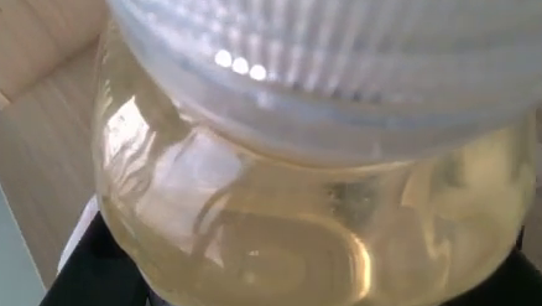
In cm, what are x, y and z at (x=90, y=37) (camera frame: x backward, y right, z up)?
(-62.0, -29.0, 18.5)

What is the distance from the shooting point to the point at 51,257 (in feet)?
1.322

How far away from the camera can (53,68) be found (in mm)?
613

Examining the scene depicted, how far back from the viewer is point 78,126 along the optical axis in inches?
21.64

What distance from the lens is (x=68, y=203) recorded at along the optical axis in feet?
1.480

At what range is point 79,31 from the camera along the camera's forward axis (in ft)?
1.984

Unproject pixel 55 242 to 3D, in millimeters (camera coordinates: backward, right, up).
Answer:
(-417, -236, -97)

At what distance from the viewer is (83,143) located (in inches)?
20.51

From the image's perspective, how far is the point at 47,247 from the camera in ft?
1.357

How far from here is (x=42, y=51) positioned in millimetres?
589

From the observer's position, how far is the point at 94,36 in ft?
2.043

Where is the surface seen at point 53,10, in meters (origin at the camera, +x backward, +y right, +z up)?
(-0.569, -0.324, 0.212)
